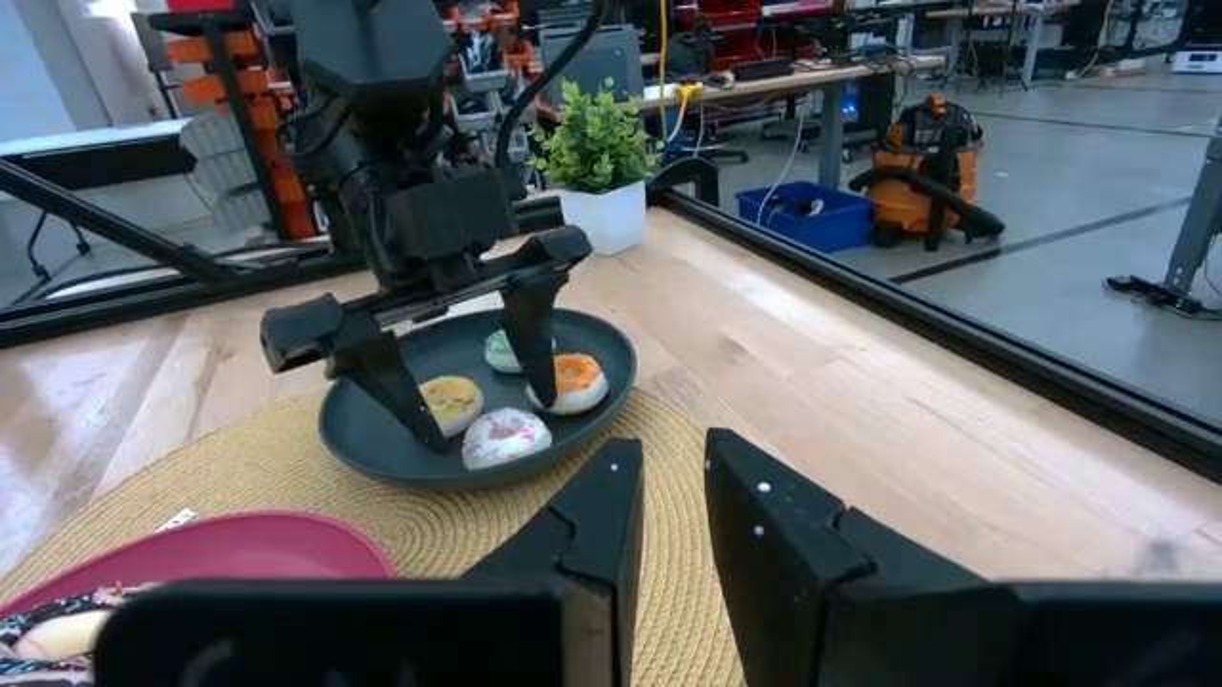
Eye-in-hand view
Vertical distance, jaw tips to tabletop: 5.7 in
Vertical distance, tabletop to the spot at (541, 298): 3.0 in
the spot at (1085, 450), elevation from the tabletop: 0.0 in
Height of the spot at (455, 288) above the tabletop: 3.7 in
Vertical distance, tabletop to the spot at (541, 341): 2.1 in
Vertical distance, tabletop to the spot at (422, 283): 3.8 in
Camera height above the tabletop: 8.3 in
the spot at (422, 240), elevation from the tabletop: 5.2 in
